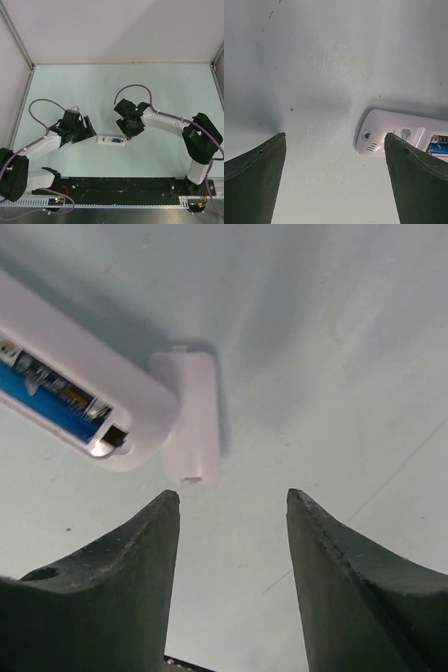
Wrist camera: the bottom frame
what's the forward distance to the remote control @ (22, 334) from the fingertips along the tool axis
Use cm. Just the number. 3.5
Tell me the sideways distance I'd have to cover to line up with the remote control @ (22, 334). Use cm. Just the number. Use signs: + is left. +7.1
